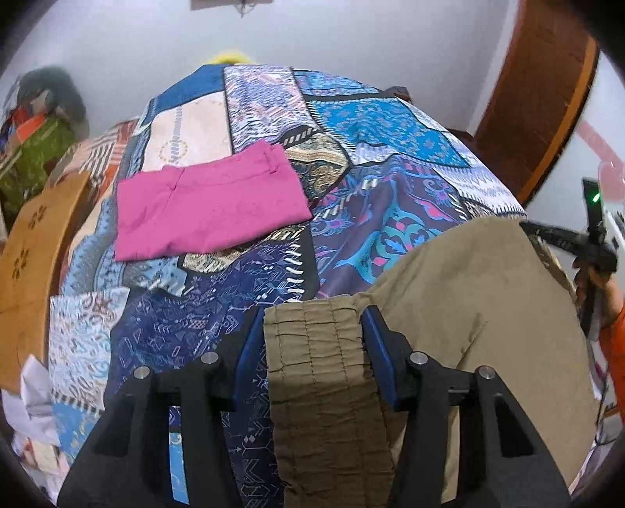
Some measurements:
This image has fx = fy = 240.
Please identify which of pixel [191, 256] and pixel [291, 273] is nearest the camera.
Pixel [291, 273].

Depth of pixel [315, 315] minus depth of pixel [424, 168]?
Roughly -14.2 centimeters.

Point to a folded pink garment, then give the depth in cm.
[211, 211], 27.8 centimeters

